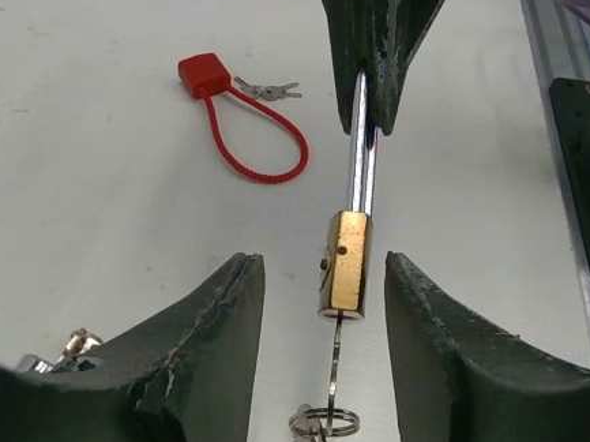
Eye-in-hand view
the point at [413, 232] z distance from camera: 0.358 meters.
the point at [115, 280] depth estimate: 0.329 meters.
the point at [23, 299] distance from lens: 0.318 meters.
the point at [556, 197]-the point at [416, 6] closer to camera: The point at [416, 6].
the point at [394, 328] or the point at [230, 160] farther away: The point at [230, 160].
distance between the point at [23, 299] and the point at [115, 280]: 0.051 meters.
the point at [413, 232] / the point at [394, 328] distance: 0.242 meters.
